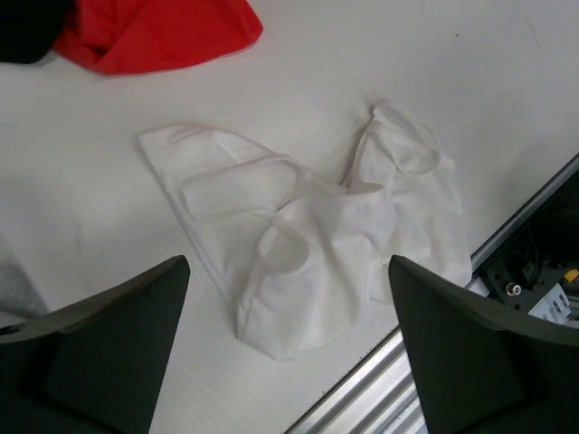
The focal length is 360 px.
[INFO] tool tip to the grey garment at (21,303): 19.5cm.
